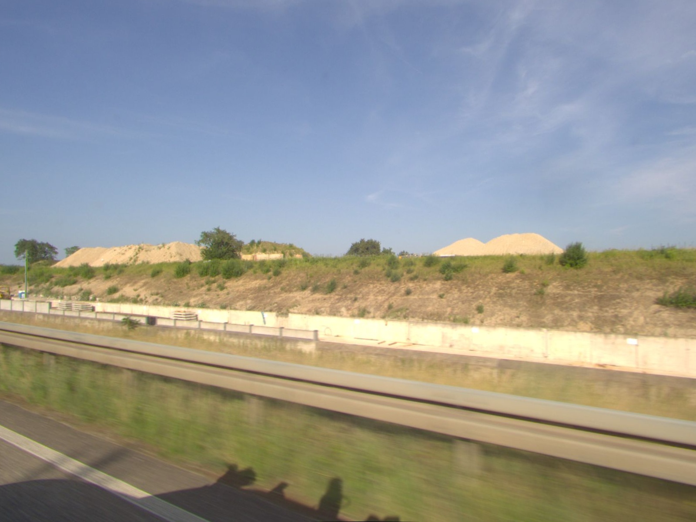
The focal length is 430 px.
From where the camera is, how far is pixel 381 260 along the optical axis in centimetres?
5781

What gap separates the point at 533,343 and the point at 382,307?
63.5 feet

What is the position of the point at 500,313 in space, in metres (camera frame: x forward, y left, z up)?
(38.53, -13.89, -4.65)

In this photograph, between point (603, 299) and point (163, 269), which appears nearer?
point (603, 299)

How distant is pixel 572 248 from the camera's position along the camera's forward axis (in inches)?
1715

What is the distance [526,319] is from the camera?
36.9 metres

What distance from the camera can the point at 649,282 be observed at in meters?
36.9

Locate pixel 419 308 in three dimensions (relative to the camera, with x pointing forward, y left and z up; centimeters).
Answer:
(4318, -728, -462)

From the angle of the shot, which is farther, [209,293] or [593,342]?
[209,293]

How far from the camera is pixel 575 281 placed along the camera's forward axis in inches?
1581

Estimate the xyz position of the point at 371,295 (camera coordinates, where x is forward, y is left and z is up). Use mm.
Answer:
(48710, -2740, -3820)

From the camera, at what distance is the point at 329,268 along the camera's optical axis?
5950 centimetres

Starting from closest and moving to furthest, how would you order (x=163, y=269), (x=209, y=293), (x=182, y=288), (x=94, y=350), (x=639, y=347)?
1. (x=94, y=350)
2. (x=639, y=347)
3. (x=209, y=293)
4. (x=182, y=288)
5. (x=163, y=269)

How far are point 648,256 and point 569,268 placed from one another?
729cm

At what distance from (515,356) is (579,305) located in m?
12.6

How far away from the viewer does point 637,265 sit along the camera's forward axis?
39.9 meters

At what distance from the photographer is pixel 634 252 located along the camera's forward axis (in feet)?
138

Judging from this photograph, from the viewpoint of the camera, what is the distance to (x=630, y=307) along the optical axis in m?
34.4

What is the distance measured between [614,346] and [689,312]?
1219cm

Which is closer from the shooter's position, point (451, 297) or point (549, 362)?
point (549, 362)

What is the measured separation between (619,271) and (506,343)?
19.1 meters

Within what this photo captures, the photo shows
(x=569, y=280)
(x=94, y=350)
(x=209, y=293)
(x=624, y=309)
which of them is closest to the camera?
(x=94, y=350)

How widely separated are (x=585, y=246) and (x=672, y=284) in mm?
8683
